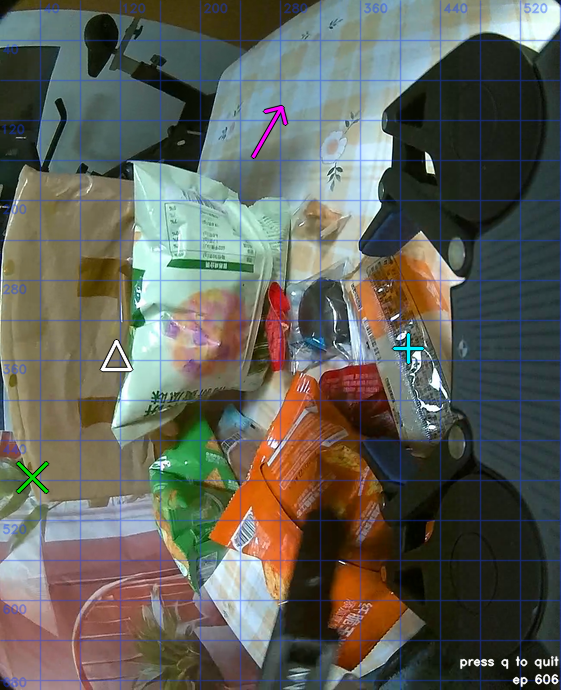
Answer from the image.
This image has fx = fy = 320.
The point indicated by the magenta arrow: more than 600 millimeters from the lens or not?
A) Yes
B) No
B
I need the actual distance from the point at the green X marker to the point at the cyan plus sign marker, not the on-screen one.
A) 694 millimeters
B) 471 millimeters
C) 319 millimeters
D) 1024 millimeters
C
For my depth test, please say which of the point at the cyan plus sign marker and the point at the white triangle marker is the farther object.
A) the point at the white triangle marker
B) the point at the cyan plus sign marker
A
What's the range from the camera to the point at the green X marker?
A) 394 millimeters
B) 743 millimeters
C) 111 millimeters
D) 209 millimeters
D
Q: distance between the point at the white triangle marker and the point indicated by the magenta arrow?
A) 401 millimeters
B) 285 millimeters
B
